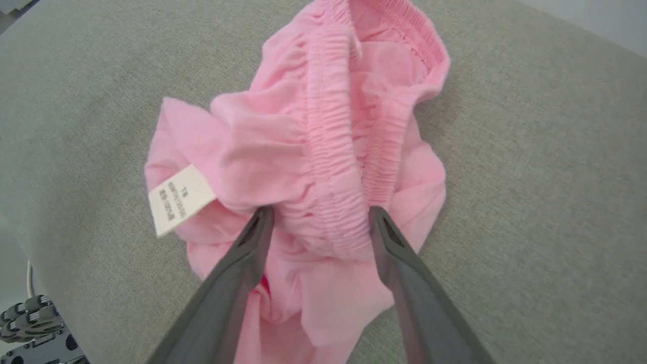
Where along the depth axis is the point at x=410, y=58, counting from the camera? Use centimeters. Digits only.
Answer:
16.1
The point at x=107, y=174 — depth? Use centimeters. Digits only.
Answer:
18.3
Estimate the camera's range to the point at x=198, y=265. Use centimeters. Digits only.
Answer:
12.7
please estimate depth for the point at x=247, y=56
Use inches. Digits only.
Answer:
8.0
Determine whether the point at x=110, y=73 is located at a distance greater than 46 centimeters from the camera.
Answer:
no
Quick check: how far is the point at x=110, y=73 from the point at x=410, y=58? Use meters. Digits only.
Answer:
0.252
